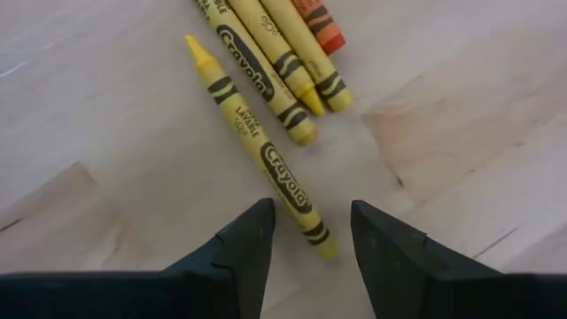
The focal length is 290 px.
Along the camera's left-right direction, which way would the yellow crayon @ (215, 80) have to move to get closer to the orange crayon @ (323, 27): left or right?
Answer:
Right.
If the arm carries something sideways from the yellow crayon @ (215, 80) to the orange crayon @ (323, 27), which direction does it move across the picture, left or right?
Answer:
Right.
